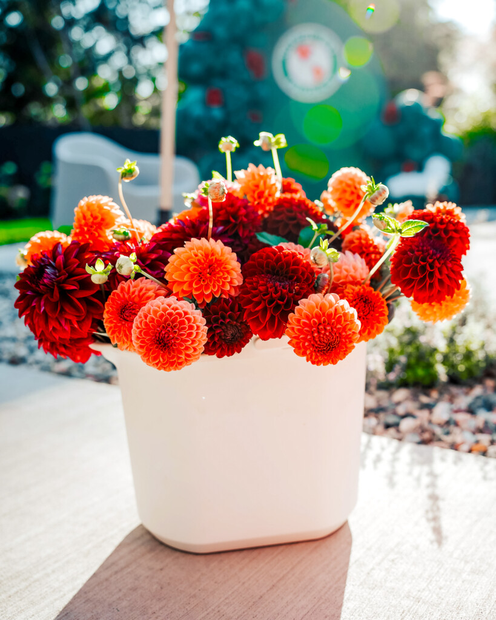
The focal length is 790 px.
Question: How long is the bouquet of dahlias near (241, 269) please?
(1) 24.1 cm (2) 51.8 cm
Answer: 2

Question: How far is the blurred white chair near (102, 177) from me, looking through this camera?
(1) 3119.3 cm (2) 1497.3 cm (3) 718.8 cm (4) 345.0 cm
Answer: 4

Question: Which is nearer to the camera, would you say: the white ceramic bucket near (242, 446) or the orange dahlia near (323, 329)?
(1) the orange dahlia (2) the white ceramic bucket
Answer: 1

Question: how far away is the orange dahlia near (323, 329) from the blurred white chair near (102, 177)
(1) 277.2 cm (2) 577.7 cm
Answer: 1

